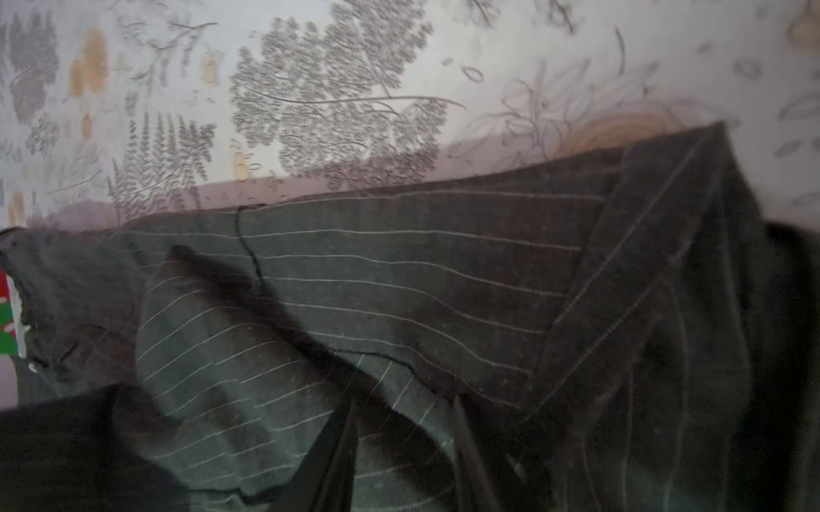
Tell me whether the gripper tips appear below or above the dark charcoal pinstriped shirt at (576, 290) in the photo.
Below
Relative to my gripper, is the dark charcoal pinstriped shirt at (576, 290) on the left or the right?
Right
